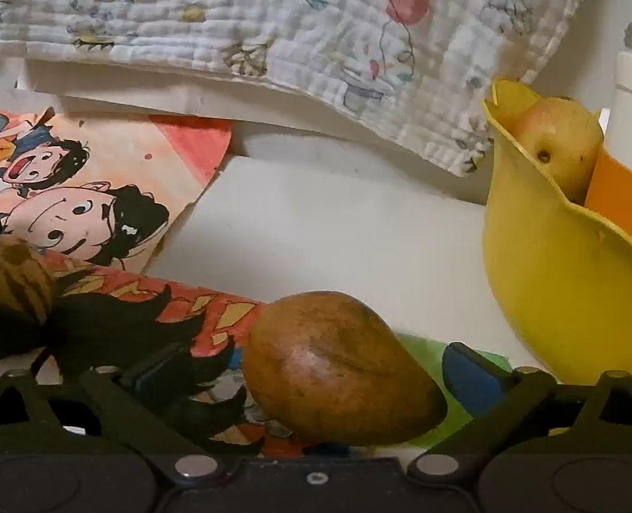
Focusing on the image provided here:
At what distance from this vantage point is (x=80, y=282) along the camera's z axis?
19.1 centimetres

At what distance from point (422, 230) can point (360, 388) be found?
16.4 cm

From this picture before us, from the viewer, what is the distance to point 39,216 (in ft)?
0.752

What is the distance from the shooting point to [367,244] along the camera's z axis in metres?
0.244

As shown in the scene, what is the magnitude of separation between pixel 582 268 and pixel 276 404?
11.6cm

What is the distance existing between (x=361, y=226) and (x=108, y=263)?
0.502ft

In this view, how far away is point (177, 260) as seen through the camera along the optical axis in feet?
0.707

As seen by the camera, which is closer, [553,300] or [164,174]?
[553,300]

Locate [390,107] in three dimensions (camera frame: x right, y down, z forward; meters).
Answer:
(0.046, -0.092, 0.240)

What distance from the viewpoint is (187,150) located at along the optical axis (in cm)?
29.9

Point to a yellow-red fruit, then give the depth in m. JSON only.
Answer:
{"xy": [558, 141], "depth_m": 0.171}

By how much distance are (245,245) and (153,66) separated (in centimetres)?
15.4

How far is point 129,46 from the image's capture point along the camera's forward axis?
0.247 m

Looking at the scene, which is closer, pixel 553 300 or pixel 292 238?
pixel 553 300

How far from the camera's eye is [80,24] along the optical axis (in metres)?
0.234

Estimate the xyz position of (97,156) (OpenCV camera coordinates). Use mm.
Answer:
(-177, -80, 292)

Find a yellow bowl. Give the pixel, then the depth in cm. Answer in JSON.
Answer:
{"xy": [588, 286], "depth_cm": 12.5}

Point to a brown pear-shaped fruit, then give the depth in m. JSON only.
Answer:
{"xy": [341, 370], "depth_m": 0.118}

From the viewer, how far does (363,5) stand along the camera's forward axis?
206 mm

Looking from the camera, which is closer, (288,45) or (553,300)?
(553,300)
